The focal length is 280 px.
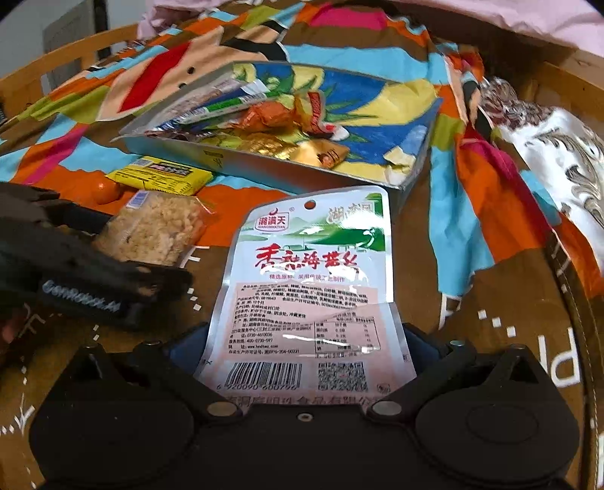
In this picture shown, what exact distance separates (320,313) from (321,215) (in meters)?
0.063

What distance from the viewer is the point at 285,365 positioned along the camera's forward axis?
0.111 m

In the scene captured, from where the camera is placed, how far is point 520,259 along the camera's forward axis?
0.407 ft

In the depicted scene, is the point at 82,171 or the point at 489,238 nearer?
the point at 489,238

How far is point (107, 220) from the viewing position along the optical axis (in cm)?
18.8

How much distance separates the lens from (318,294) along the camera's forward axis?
0.499 feet

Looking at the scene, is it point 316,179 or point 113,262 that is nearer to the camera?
point 113,262

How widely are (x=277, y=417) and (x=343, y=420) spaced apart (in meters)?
0.014

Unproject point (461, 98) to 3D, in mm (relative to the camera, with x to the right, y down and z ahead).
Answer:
(224, -232, 310)

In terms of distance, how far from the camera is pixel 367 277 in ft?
0.512

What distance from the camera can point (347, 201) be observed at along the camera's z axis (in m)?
0.174

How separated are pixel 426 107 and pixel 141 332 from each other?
14.86 inches

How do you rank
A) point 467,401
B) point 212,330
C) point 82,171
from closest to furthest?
point 467,401 < point 212,330 < point 82,171

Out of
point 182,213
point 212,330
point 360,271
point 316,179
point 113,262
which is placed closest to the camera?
point 113,262

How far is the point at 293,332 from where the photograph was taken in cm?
13.6

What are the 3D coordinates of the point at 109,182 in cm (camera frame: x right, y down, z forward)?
(-20.2, -7.9, 23.1)

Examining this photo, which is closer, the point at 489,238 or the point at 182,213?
the point at 489,238

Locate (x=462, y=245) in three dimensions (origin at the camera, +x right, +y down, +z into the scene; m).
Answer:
(0.115, -0.010, 0.184)

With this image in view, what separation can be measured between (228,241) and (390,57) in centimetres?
42.5

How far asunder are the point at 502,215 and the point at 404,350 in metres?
0.123

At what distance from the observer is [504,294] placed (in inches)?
4.63

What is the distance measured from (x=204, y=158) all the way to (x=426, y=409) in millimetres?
269

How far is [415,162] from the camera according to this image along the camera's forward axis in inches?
9.24
